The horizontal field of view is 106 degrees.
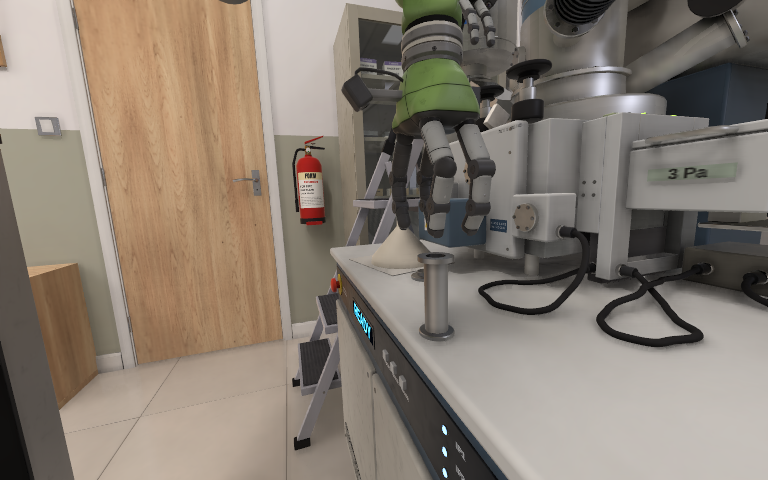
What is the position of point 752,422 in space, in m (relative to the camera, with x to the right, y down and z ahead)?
(0.242, 0.120, 0.192)

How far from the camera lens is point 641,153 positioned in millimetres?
410

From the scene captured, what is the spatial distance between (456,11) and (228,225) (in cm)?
175.3

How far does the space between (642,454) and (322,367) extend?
3.785 feet

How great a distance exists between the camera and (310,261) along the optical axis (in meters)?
1.887

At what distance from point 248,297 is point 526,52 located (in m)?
1.806

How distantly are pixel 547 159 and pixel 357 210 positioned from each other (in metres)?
1.122

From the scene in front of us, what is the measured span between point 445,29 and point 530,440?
32.5cm

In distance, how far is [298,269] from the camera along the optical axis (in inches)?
73.62

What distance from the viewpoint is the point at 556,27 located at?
1.484 ft

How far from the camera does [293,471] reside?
981 millimetres

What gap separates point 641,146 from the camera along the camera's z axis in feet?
1.342

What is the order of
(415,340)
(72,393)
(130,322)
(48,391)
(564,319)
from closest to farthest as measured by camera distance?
(415,340) → (564,319) → (48,391) → (72,393) → (130,322)

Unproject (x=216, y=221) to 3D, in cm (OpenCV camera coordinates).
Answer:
(-96.9, -10.7, 169.2)

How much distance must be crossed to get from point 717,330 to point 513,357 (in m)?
0.238

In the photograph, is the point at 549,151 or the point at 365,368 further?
the point at 365,368

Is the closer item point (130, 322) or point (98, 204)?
point (98, 204)

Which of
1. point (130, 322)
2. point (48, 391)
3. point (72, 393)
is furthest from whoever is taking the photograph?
point (130, 322)

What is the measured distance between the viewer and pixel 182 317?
5.584 feet

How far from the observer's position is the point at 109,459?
105.5 cm

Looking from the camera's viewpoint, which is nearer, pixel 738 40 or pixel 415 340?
pixel 415 340

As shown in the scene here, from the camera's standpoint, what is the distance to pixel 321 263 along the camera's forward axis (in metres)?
1.911

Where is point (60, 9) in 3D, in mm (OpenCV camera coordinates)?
(-1507, -1074, 1363)
